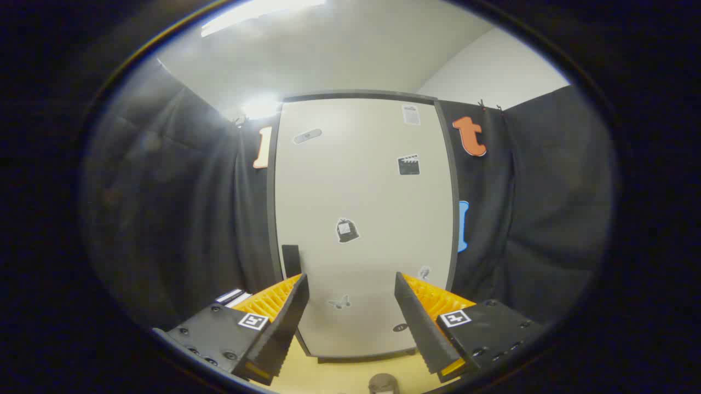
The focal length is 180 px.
Next, the distance between point (291, 247) and point (312, 142). I need it in inches. -> About 8.5 in
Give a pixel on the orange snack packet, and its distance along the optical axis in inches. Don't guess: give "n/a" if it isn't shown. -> n/a
Is point (442, 212) out past 20 in from the camera? Answer yes or no. -> No
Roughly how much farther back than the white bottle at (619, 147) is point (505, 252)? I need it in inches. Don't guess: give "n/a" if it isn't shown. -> n/a
